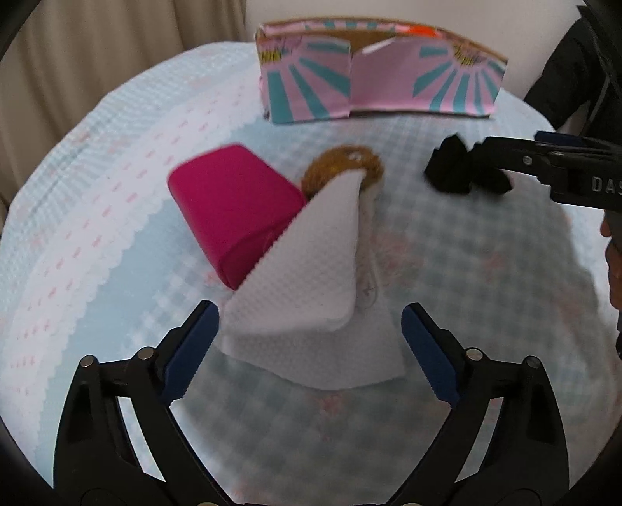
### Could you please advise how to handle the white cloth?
Pinch a loose edge gently.

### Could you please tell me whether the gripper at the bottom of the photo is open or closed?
The gripper is open.

### I'd like the distance from the camera to the folded white cloth at 307,280. Give it in cm. Leave out the unit.
10.6

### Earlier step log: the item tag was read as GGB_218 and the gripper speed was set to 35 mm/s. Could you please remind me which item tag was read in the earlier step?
The item tag was read as GGB_218.

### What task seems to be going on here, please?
Picking up or sorting small items on a table.

### What distance separates the magenta block at 233,206 from the camera, in cm? Leave out the unit.
13.6

